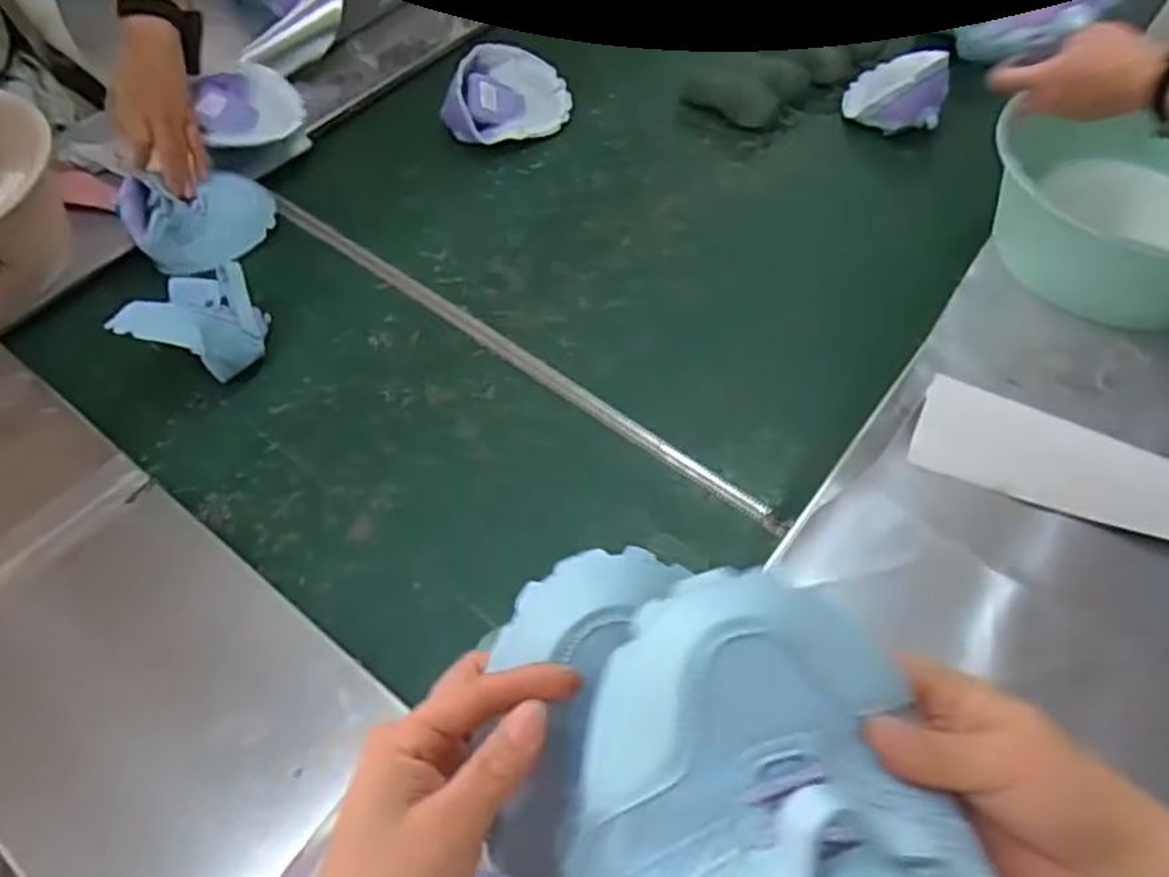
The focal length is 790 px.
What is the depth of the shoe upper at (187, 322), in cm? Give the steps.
Edge pixels: (115, 334), (235, 260)
Physical size ≈ 13.9 cm
Size in the image = √((235 − 115)² + (334 − 260)²) = 141 px
Distance = focal length × physical size ÷ size in the image = 790 × 13.9 ÷ 141 = 77.9 cm
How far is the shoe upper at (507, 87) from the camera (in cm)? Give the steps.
Edge pixels: (441, 106), (573, 106)
Physical size ≈ 17.0 cm
Size in the image = 573 − 441 = 132 px
Distance = focal length × physical size ÷ size in the image = 790 × 17.0 ÷ 132 = 101.7 cm
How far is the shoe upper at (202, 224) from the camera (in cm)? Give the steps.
Edge pixels: (120, 220), (277, 210)
Physical size ≈ 17.6 cm
Size in the image = √((277 − 120)² + (220 − 210)²) = 157 px
Distance = focal length × physical size ÷ size in the image = 790 × 17.6 ÷ 157 = 88.6 cm
